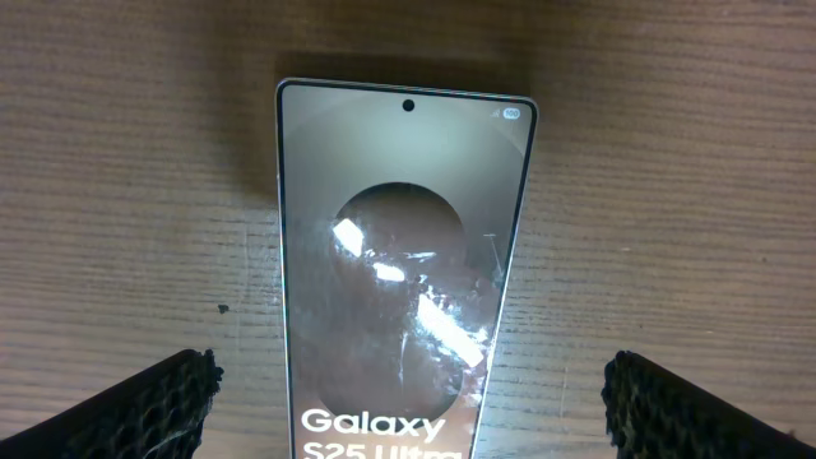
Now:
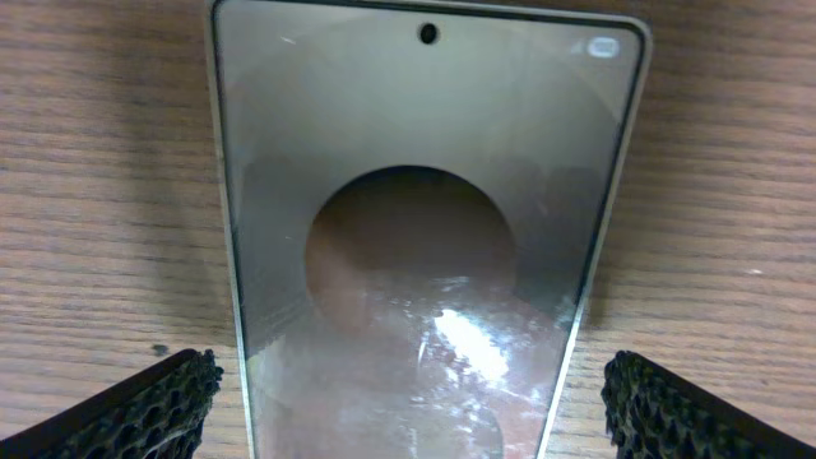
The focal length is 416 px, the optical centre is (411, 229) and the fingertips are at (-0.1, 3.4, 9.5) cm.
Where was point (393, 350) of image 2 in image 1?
[387, 303]
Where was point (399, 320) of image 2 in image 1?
[391, 281]
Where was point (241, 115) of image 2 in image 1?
[293, 151]
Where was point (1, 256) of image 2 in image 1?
[119, 243]
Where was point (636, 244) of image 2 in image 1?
[546, 231]
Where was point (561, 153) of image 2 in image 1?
[490, 175]
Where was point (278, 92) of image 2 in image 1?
[317, 138]
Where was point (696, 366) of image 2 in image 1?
[593, 315]
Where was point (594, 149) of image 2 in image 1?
[510, 172]
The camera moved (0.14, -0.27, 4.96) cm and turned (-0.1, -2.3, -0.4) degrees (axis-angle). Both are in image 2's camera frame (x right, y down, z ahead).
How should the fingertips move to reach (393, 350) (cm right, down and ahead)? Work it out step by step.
Match in image 1: (387, 303)
Lens distortion: small
Corrected for the turn = (387, 303) rotated by (0.1, 2.3, 0.4) degrees = (403, 302)
Shift in y = 302 - 350 = -48 px
Pixels from centre = 302 - 229 = 73 px
Depth = (focal length * move down - pixels from centre * move ahead) / shift = (416 * (-0.27) - 73 * 4.96) / (-48) = (-112.32 - 362.08) / (-48) = -474.4 / (-48) = 9.9 cm
Right of the camera = (x - centre x) * depth / focal length = (393 - 411) * 9.9 / 416 = -0.4 cm
Down from the camera = (y - centre y) * depth / focal length = (350 - 229) * 9.9 / 416 = 2.9 cm
From the fingertips = (right, down, depth) - fingertips = (-0.4, 2.9, 9.9) - (-0.1, 3.4, 9.5) = (-0.3, -0.5, 0.4) cm
Between the fingers? maybe
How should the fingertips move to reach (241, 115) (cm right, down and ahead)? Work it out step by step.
Match in image 1: (293, 151)
Lens distortion: small
Corrected for the turn = (293, 151) rotated by (0.1, 2.3, 0.4) degrees = (311, 150)
Shift in x = 311 - 241 = 70 px
Pixels from centre = 311 - 411 = -100 px
Depth = (focal length * move right - pixels from centre * move ahead) / shift = (416 * 0.14 - (-100) * 4.96) / 70 = (58.24 - (-496)) / 70 = 554.24 / 70 = 7.9 cm
Right of the camera = (x - centre x) * depth / focal length = (241 - 411) * 7.9 / 416 = -3.2 cm
Down from the camera = (y - centre y) * depth / focal length = (115 - 229) * 7.9 / 416 = -2.2 cm
From the fingertips = (right, down, depth) - fingertips = (-3.2, -2.2, 7.9) - (-0.1, 3.4, 9.5) = (-3.1, -5.6, -1.6) cm
Between the fingers? no
